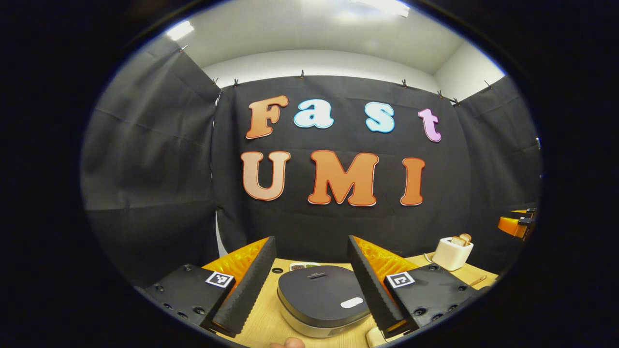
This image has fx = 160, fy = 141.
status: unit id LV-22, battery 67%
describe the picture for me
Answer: it's a fisheye view of a gripper reaching over a table towards a rounded appliance, with a lettered black curtain behind it.
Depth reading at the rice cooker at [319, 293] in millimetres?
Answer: 235
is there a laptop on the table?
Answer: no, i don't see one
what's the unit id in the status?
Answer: the unit id is LV-22.
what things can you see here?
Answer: i can see two gripper jaws with square markers, a dark-lidded appliance on a wooden table, a small white container, colourful letters and black curtains.
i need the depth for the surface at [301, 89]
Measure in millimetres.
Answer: 891
